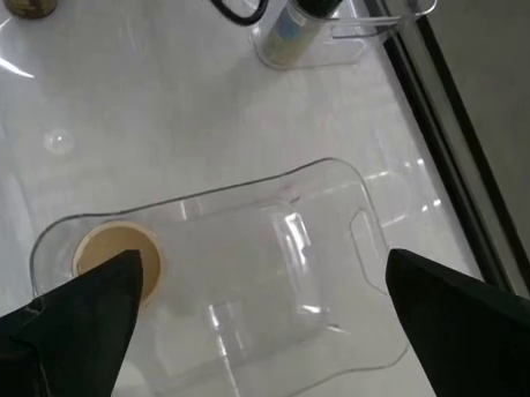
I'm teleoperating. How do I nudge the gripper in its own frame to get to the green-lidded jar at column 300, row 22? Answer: right: 0.050 m, up: 0.096 m, forward: 0.304 m
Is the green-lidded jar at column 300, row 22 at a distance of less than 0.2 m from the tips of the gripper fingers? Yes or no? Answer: no
